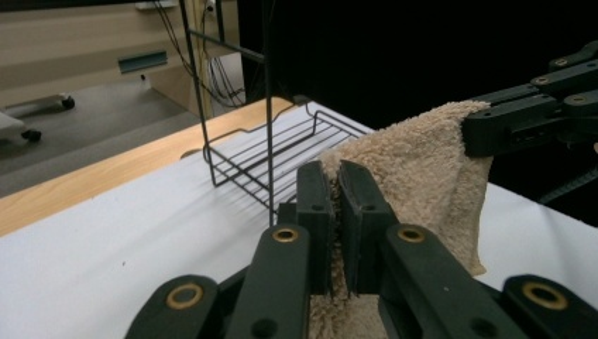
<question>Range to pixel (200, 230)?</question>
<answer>about 335 mm</answer>
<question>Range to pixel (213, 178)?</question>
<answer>about 383 mm</answer>
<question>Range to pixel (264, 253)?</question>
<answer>about 65 mm</answer>
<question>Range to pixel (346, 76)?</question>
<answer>about 1445 mm</answer>
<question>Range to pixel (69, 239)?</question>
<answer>about 312 mm</answer>
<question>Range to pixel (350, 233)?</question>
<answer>about 85 mm</answer>
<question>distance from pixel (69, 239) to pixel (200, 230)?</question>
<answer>about 131 mm</answer>
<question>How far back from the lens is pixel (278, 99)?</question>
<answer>about 646 mm</answer>
